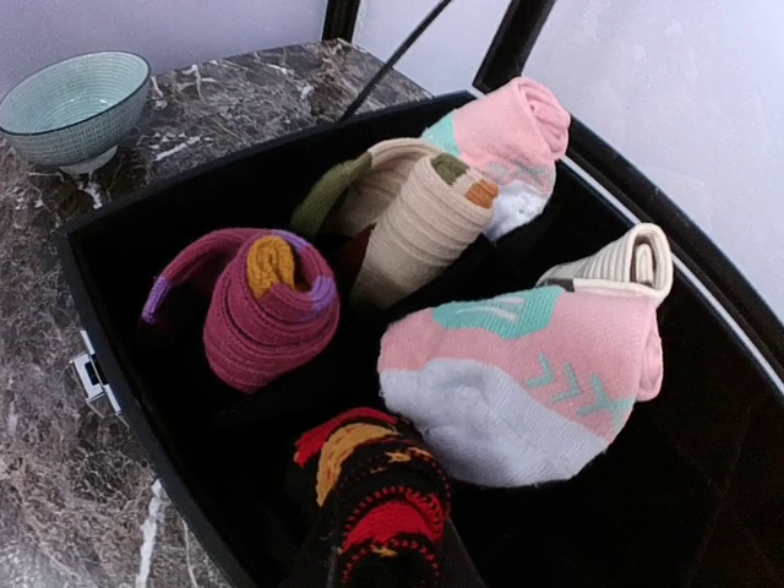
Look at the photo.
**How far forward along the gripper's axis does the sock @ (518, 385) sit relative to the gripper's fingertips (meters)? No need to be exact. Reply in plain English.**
In the pointing direction, the distance still to close between the jaws and the sock @ (518, 385) is 0.03 m.

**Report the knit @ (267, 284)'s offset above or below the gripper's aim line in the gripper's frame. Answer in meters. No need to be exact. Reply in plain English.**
In the tool frame, the vertical correction needed to align with the knit @ (267, 284) is 0.05 m up.

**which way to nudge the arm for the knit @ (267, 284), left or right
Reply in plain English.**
Horizontally, the knit @ (267, 284) is offset from the gripper to the left.

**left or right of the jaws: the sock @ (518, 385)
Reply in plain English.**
Horizontally, the sock @ (518, 385) is offset from the gripper to the right.

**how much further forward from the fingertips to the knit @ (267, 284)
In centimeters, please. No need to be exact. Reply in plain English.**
Projected onto the approach axis, the distance from the fingertips to the knit @ (267, 284) comes to 3 cm.

